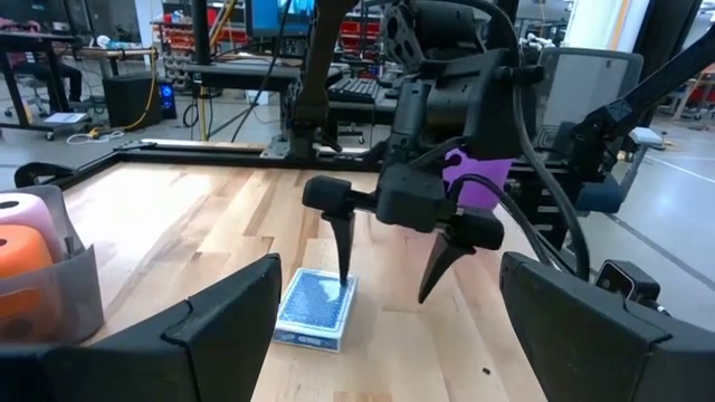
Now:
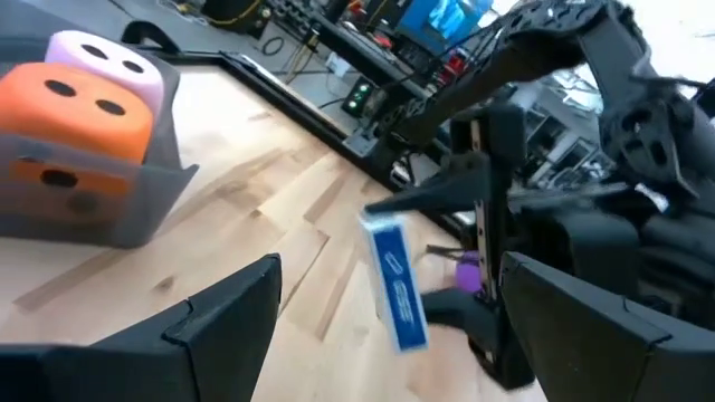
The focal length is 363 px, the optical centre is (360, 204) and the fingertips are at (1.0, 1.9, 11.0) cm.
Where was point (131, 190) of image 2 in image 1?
[50, 293]
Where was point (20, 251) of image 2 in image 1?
out of view
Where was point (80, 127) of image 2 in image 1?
out of view
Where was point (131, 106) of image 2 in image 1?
[11, 234]
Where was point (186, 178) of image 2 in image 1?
[91, 256]
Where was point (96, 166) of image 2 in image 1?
[2, 293]
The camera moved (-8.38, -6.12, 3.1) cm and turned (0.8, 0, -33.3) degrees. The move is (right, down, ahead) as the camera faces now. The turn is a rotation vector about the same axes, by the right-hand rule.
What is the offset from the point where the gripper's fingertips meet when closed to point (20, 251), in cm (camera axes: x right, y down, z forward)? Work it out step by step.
Same point in image 1: out of view, so can't triangulate
Depth ≈ 22.7 cm
Right of the camera ≈ -21.6 cm
Down from the camera ≈ 3.0 cm
Offset = (right, down, depth) − fingertips = (-21.6, 3.0, 22.7) − (1.0, 1.9, 11.0) = (-22.6, 1.1, 11.7) cm
Between the fingers? no
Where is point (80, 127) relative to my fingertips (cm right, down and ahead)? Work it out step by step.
Same point in image 1: out of view, so can't triangulate
Depth ≈ 21.9 cm
Right of the camera ≈ -17.1 cm
Down from the camera ≈ -4.7 cm
Offset = (right, down, depth) − fingertips = (-17.1, -4.7, 21.9) − (1.0, 1.9, 11.0) = (-18.1, -6.6, 10.9) cm
Between the fingers? no
